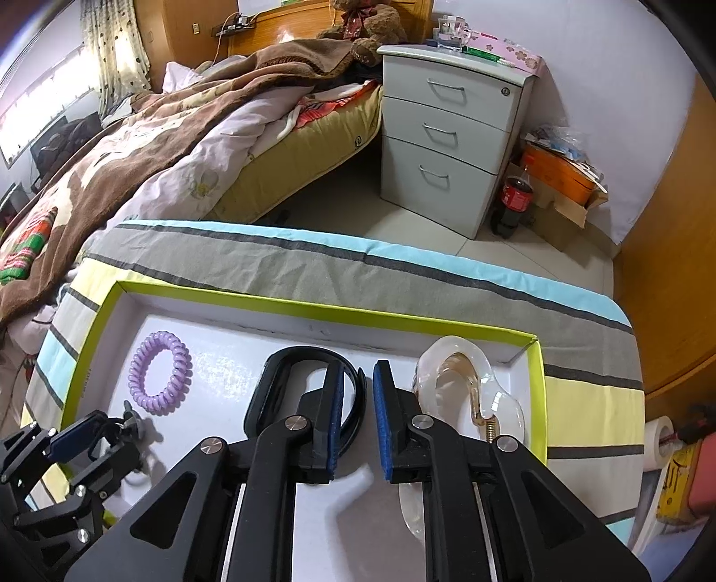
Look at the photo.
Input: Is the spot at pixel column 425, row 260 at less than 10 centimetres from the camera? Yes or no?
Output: No.
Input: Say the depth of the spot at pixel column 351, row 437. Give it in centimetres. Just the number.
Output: 11.7
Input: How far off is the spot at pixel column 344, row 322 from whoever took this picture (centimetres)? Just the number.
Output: 13.7
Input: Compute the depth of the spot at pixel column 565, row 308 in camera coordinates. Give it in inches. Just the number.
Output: 6.4
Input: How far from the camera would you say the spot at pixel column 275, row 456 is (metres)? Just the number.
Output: 0.063
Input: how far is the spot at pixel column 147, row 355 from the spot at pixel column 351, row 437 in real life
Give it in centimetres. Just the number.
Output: 14.7
